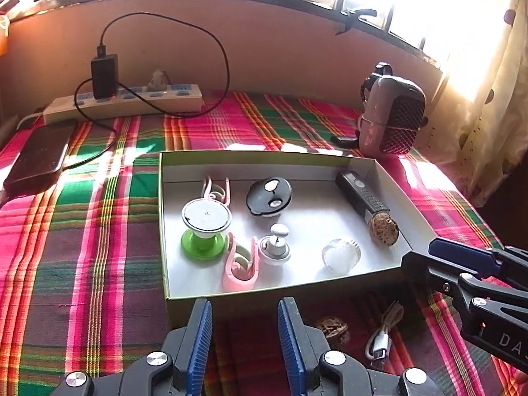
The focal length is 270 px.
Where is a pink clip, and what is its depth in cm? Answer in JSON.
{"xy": [242, 262], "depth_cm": 18.5}
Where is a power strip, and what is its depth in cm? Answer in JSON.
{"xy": [178, 97], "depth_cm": 36.1}
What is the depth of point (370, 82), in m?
0.33
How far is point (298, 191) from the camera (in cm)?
27.3
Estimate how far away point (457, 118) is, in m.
0.54
